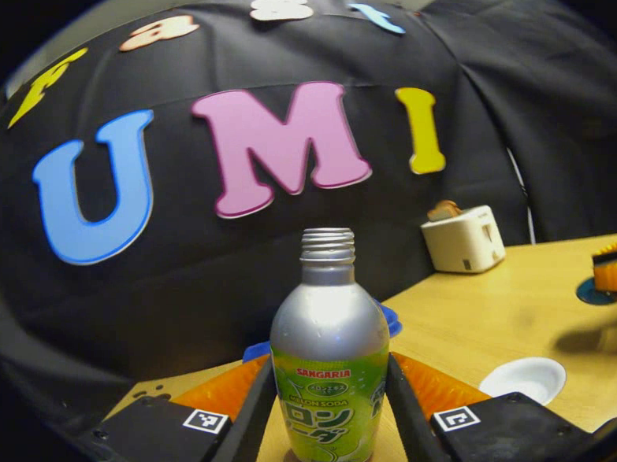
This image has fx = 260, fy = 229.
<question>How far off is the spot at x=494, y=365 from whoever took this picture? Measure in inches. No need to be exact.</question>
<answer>The spot at x=494, y=365 sits about 8 inches away.</answer>
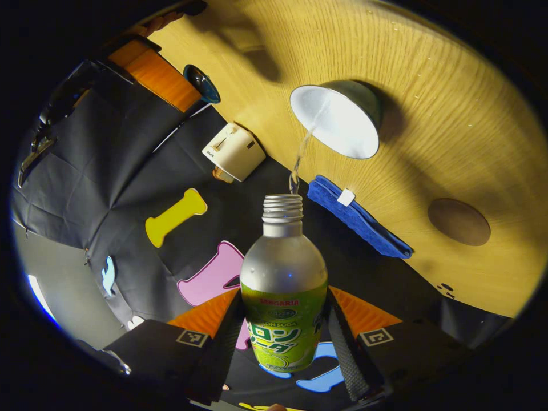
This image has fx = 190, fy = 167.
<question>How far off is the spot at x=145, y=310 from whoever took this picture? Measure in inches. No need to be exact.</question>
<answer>The spot at x=145, y=310 sits about 20 inches away.</answer>
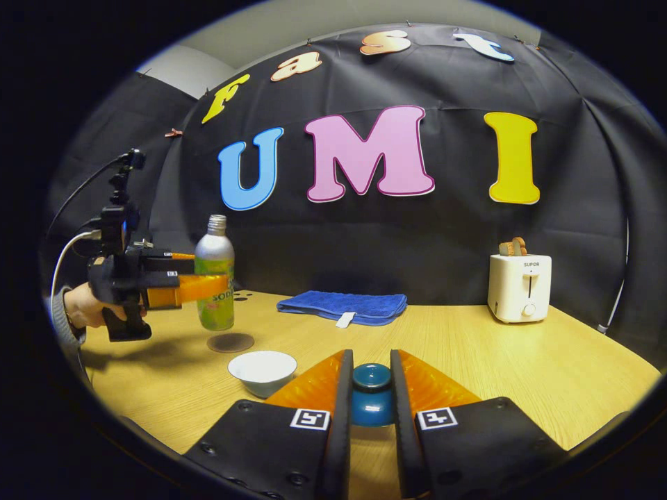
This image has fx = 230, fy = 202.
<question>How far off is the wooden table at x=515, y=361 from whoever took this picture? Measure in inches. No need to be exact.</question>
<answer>The wooden table at x=515, y=361 sits about 8 inches away.</answer>
